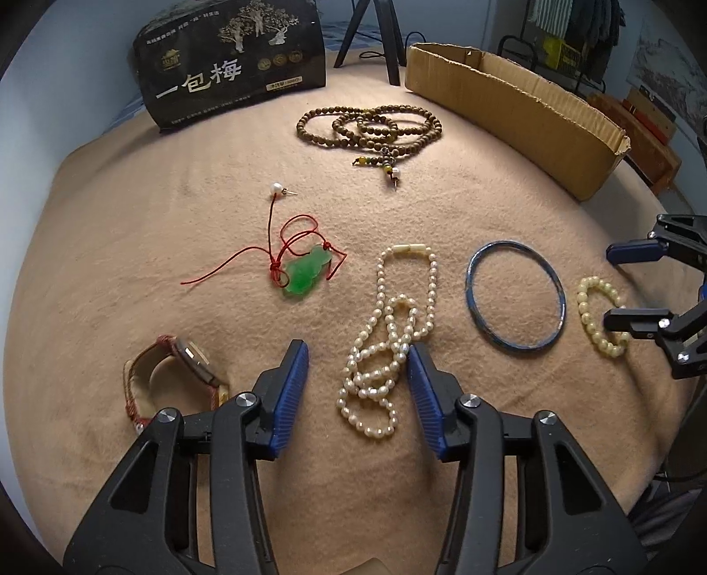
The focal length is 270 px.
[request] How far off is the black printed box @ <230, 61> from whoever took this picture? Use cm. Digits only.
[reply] 22.6
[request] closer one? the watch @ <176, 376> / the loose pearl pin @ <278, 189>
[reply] watch
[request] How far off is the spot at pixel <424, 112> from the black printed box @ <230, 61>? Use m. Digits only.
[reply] 0.242
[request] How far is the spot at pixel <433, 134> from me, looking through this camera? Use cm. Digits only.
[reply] 21.2
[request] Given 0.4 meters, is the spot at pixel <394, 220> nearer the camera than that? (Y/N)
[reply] Y
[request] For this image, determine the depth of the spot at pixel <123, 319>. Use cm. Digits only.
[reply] 12.8
